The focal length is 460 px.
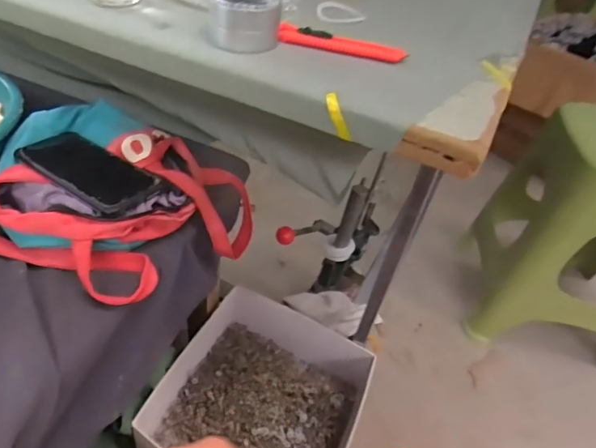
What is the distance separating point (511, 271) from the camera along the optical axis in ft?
3.641

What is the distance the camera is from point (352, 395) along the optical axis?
0.811 meters

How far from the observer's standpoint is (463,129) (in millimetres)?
377

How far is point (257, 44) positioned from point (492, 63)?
9.11 inches

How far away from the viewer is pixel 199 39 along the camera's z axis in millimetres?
447

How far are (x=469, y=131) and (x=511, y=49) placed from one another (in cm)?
19.7

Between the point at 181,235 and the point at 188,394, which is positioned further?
the point at 188,394

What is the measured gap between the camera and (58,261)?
0.434 meters

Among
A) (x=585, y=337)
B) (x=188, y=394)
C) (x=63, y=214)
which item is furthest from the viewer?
(x=585, y=337)

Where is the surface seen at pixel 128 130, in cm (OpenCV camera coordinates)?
(-20.3, -11.2, 52.7)

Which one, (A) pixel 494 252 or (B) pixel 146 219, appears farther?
(A) pixel 494 252

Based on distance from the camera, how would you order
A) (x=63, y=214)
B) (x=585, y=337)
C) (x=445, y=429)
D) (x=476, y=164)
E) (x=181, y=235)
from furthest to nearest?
(x=585, y=337) → (x=445, y=429) → (x=181, y=235) → (x=63, y=214) → (x=476, y=164)

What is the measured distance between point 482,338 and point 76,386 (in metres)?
0.983

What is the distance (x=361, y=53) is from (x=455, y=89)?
0.318ft

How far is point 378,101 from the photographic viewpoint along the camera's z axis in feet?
1.311

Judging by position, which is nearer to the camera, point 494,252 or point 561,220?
point 561,220

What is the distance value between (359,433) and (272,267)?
455 millimetres

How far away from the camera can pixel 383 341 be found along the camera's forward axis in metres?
1.063

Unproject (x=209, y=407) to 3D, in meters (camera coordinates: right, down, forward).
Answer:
(-0.141, 0.290, 0.705)

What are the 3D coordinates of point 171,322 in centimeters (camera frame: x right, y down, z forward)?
(-15.1, 11.6, 52.6)

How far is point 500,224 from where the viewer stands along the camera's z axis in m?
1.122

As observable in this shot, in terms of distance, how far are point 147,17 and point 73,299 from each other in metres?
0.307

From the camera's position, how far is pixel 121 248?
1.490ft
